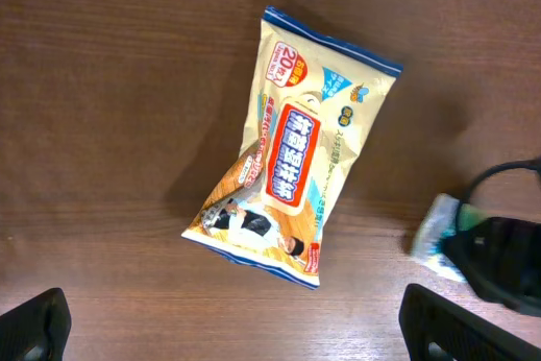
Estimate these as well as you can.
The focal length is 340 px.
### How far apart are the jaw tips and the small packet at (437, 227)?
32.1 cm.

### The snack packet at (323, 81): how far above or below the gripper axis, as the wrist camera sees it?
2.2 cm up.

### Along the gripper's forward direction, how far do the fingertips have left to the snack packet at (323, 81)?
24.3 cm.

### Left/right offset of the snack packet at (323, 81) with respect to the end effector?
7.7 cm to the right.

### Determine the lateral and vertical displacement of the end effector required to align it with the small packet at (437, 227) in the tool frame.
20.3 cm to the right, then 11.8 cm down.

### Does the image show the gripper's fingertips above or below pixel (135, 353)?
Above.

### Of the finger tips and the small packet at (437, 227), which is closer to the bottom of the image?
The finger tips.

